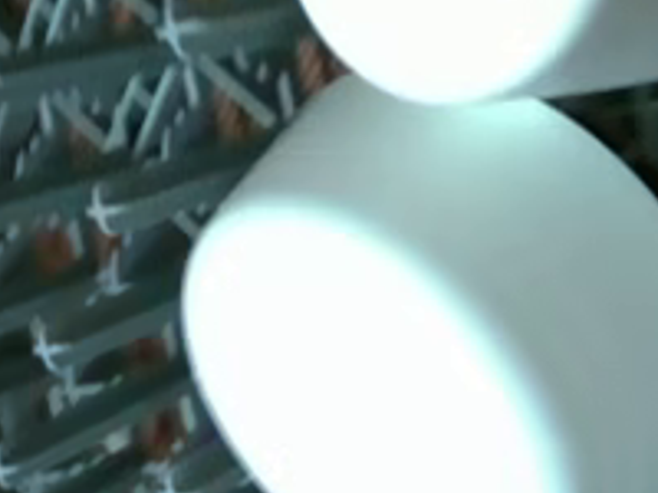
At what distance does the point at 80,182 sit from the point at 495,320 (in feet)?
0.611

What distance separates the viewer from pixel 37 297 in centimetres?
39.5

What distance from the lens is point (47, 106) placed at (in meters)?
0.383

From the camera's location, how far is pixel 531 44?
0.526 ft

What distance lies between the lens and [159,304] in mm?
353

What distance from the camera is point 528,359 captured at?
190mm

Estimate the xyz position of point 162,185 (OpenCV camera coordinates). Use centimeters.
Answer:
(-5.0, -1.8, 31.5)

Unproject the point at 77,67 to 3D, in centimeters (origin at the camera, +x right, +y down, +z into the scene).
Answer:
(-7.5, -5.4, 31.3)

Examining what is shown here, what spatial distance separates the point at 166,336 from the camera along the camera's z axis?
369 millimetres

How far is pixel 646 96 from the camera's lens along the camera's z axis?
0.761ft

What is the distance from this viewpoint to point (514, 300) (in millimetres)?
193

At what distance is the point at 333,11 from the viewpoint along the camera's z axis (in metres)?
0.176

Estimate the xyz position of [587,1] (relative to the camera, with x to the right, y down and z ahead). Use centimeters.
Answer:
(3.8, -3.6, 15.6)
